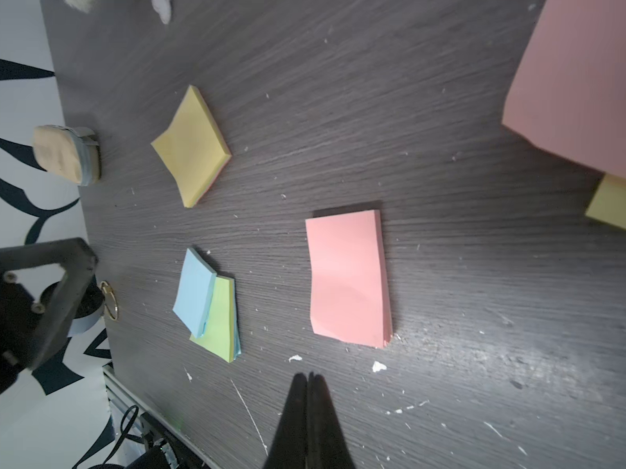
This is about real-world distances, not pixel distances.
the point at (184, 79) / the point at (287, 418) distance: 28.6 cm
the point at (374, 51) or the point at (109, 79) farther away: The point at (109, 79)
viewer distance to the point at (287, 418): 7.1 cm
distance from camera to the point at (184, 79): 25.4 cm
